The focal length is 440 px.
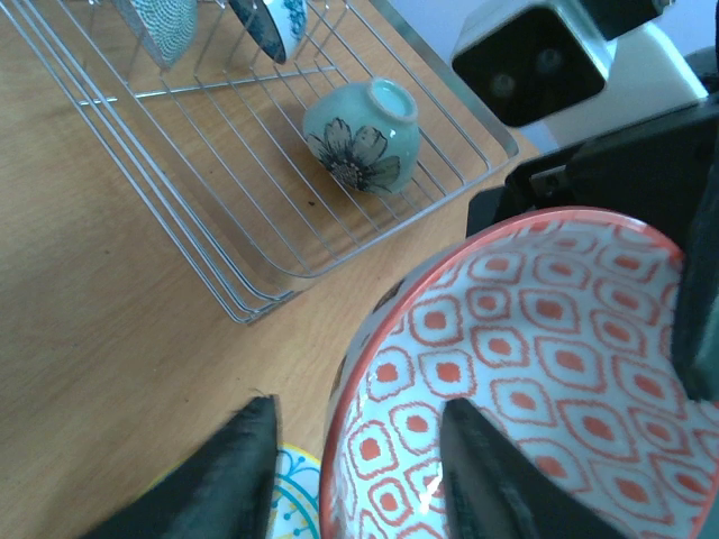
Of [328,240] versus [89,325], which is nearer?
[89,325]

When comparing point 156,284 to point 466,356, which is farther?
point 156,284

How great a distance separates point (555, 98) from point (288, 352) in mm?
232

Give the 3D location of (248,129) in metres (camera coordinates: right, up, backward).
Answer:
(-0.099, 0.127, -0.407)

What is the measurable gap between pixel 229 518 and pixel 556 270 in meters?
0.102

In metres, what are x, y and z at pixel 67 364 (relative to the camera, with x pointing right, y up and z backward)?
(-0.161, -0.055, -0.243)

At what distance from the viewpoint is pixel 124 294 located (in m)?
0.278

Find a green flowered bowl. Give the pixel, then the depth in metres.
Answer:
[362, 137], 0.371 metres

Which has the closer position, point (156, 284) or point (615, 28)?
point (615, 28)

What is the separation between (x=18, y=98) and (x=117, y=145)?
0.069m

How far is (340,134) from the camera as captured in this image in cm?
37.3

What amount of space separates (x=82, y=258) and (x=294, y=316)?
5.70 inches

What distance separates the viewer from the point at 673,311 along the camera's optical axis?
0.357 feet

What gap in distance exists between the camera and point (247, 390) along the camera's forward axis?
28.5 cm

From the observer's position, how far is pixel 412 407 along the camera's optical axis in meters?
0.128

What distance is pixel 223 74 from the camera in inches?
16.88

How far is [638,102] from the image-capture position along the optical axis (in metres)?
0.157

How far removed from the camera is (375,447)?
0.121 metres
